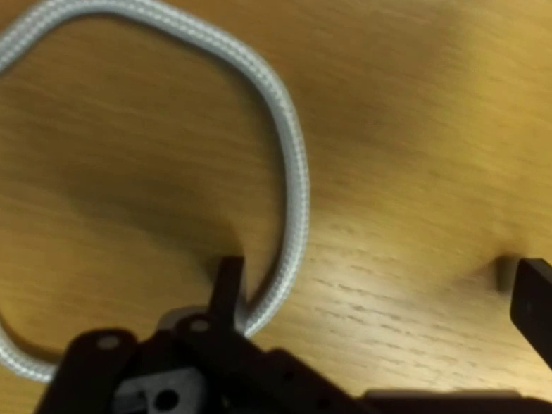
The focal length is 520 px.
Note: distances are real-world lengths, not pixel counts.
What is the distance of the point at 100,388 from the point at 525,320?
0.121m

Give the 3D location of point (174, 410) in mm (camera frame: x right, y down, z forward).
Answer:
(-23, 45, 115)

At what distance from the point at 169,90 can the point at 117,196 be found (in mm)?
35

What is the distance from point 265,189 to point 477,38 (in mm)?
72

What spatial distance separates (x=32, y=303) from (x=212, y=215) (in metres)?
0.064

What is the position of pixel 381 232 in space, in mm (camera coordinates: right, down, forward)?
(33, 8, 159)

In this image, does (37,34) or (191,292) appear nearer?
(37,34)

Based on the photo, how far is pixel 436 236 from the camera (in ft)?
0.527

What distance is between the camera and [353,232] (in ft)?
0.522

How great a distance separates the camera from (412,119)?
14.7 centimetres

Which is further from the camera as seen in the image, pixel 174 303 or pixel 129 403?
pixel 174 303

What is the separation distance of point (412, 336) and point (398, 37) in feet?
0.317

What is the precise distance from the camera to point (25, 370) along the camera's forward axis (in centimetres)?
16.8

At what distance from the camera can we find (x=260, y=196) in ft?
0.506

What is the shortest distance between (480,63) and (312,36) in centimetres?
4.7

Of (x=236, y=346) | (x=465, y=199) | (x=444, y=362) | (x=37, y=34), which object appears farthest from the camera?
(x=444, y=362)

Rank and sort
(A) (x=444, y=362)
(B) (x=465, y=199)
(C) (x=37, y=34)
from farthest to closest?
1. (A) (x=444, y=362)
2. (B) (x=465, y=199)
3. (C) (x=37, y=34)

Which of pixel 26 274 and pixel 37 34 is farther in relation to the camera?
pixel 26 274

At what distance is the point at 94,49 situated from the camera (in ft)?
0.453

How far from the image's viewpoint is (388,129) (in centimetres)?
14.8

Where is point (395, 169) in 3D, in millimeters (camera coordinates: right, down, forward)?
(35, -11, 152)

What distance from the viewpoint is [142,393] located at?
0.111 metres

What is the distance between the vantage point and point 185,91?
0.143 metres
